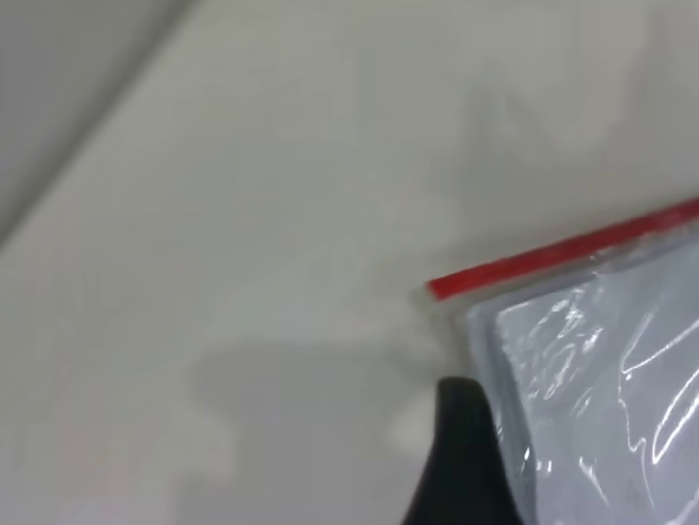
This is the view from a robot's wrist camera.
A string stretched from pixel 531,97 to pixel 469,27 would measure 2 inches.
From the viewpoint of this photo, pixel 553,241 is 14 inches away.
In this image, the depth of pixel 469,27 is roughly 14 inches.
